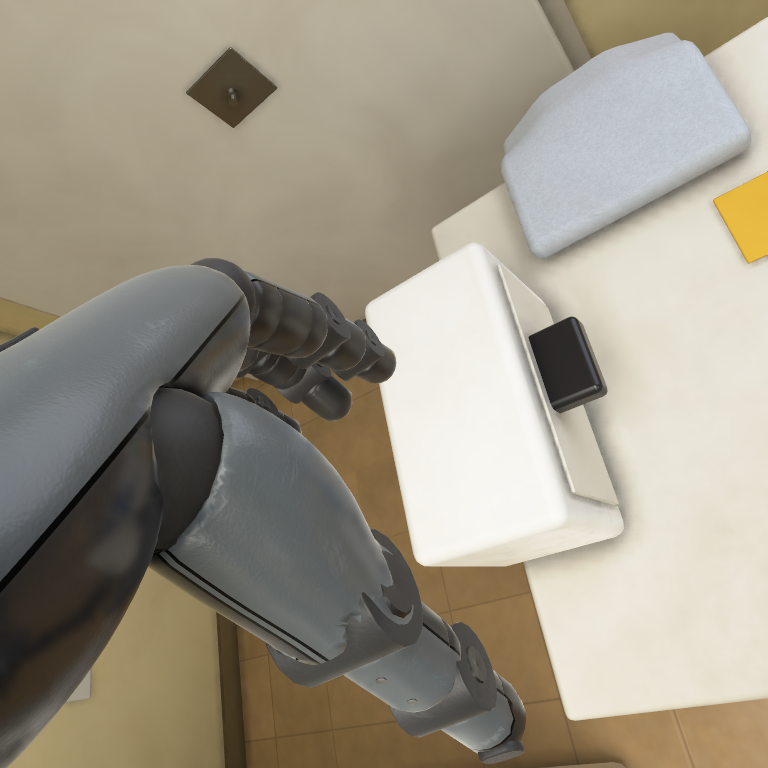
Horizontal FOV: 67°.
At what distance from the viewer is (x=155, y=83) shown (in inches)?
54.98

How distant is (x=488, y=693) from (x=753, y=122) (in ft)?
3.646

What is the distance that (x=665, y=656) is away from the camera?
83.2cm

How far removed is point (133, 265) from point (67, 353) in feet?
6.817

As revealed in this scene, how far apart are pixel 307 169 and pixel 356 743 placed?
6.389 feet

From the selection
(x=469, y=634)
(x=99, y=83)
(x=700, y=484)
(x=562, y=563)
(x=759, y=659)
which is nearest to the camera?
(x=469, y=634)

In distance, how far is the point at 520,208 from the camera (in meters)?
1.102

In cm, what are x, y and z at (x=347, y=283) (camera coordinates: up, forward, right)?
(39.4, 227.1, -14.3)

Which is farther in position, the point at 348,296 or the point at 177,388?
the point at 348,296

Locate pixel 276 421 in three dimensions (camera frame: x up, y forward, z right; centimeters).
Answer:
(-0.6, 9.5, -1.8)

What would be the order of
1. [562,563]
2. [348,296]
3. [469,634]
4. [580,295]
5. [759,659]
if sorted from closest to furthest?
[469,634], [759,659], [562,563], [580,295], [348,296]

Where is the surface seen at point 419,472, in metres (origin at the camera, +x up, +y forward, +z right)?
(-0.126, 0.824, 0.050)

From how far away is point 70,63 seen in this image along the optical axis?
1.317 meters

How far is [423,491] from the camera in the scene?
2.665 ft

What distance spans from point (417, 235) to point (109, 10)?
1.137 m

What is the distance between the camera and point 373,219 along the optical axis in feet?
6.459

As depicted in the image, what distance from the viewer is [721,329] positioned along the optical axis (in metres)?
0.893

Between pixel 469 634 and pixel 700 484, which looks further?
pixel 700 484

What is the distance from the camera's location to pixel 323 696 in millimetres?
2190

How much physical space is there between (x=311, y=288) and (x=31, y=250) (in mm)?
933

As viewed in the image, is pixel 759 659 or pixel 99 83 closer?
pixel 759 659

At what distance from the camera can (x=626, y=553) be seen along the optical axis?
895mm
